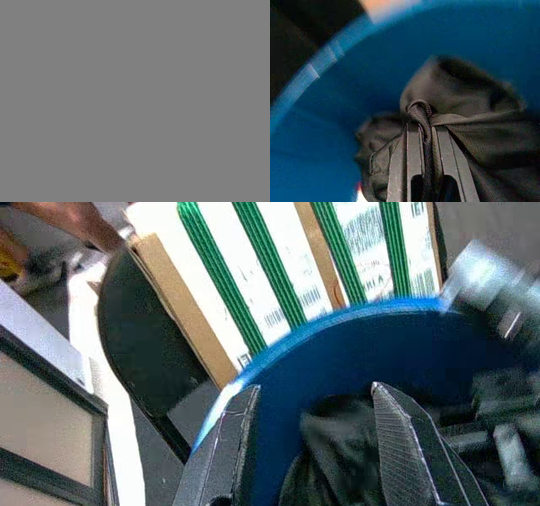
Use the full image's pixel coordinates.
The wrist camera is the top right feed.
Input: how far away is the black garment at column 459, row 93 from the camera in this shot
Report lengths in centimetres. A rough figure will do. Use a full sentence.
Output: The distance between the lens and the black garment at column 459, row 93 is 11 cm.
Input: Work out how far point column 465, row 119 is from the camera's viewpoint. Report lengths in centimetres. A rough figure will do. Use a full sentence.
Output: Along the camera's viewing axis, point column 465, row 119 is 10 cm out.
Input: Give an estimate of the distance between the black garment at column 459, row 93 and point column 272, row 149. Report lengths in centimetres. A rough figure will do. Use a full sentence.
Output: Measured point to point, the black garment at column 459, row 93 and point column 272, row 149 are 19 cm apart.
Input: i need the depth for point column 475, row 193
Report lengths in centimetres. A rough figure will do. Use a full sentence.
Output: The distance between the lens and point column 475, row 193 is 6 cm.
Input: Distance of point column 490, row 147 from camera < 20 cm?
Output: Yes
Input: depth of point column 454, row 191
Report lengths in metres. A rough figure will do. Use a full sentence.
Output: From where the picture was taken, point column 454, row 191 is about 0.07 m away.
